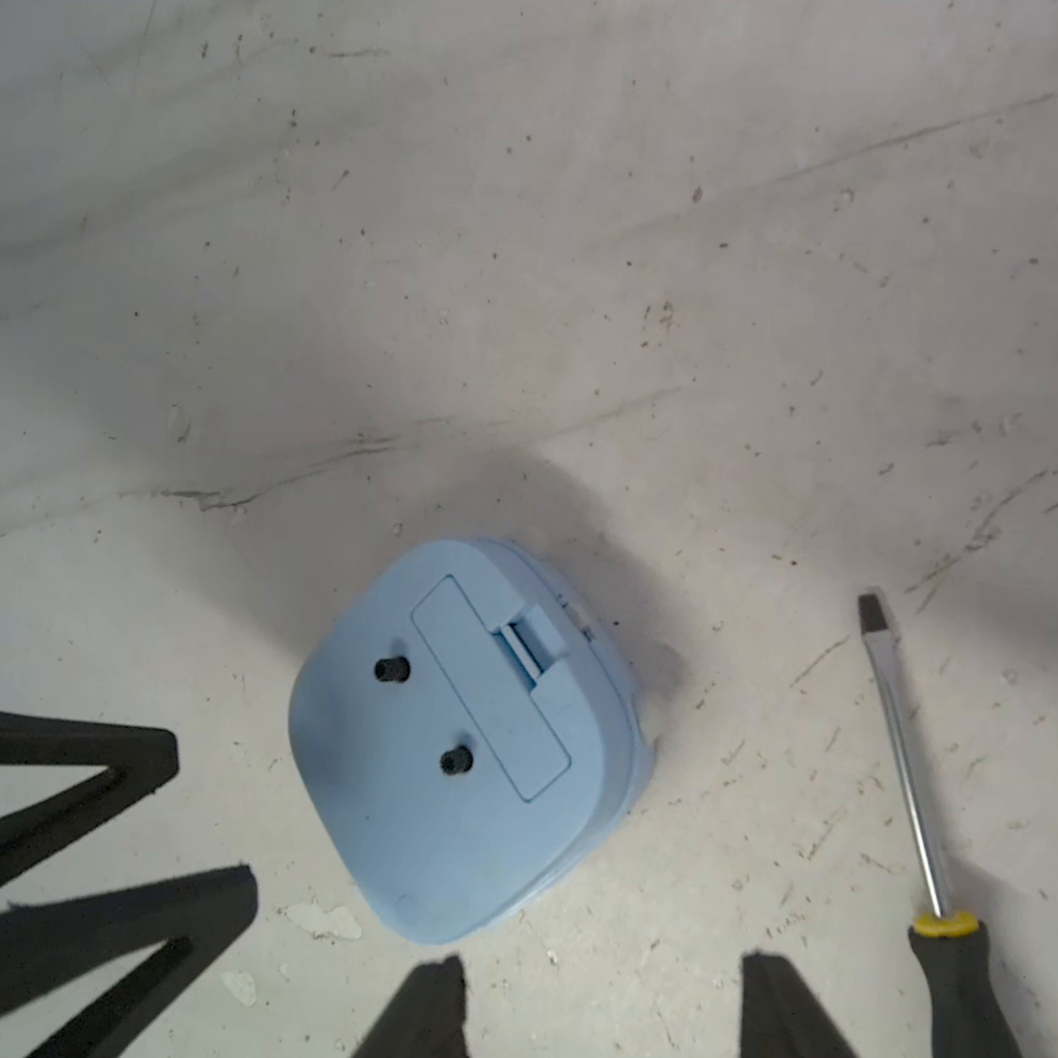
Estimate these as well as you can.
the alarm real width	9.6 centimeters.
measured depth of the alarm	18.8 centimeters.
